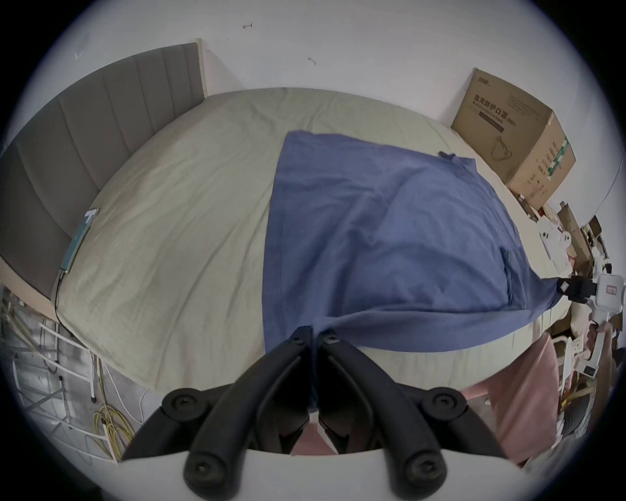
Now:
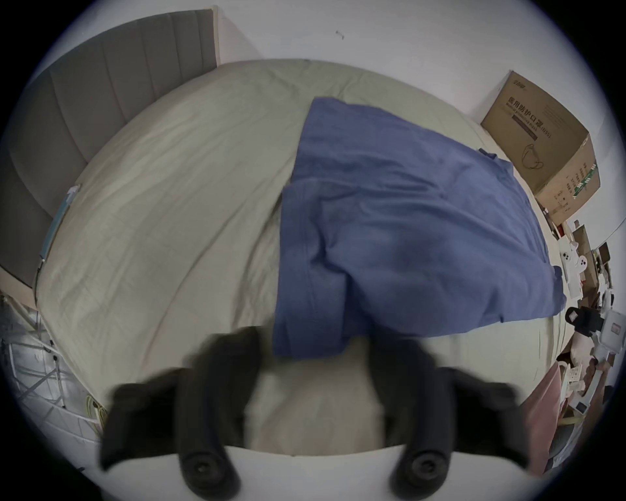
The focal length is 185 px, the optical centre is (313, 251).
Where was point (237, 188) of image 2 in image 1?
[236, 207]
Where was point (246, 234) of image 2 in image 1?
[244, 235]
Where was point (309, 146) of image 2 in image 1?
[283, 175]
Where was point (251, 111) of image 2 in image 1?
[240, 148]
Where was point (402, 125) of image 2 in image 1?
[359, 145]
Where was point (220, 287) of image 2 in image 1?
[229, 266]
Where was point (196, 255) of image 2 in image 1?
[213, 250]
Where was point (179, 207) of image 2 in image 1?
[197, 222]
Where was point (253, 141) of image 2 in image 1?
[243, 173]
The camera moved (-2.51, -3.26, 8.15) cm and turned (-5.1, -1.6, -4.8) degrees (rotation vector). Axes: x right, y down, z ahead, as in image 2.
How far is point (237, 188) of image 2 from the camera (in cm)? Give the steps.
Same point in image 1: (236, 207)
Lens distortion: too large to triangulate
Estimated depth ≈ 15.2 cm
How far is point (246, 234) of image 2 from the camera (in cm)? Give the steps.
Same point in image 1: (244, 235)
Lens distortion: small
Corrected for the turn = (244, 235) rotated by (5.1, 1.6, 4.8) degrees = (251, 213)
Disparity in y = 213 − 234 = -21 px
Pixels from centre = 213 − 251 = -38 px
Depth = (focal length × move down − pixels from centre × move ahead) / disparity = (185 × (-3.26) − (-38) × 8.15) / (-21) = (-603.1 − (-309.7)) / (-21) = -293.4 / (-21) = 14.0 cm
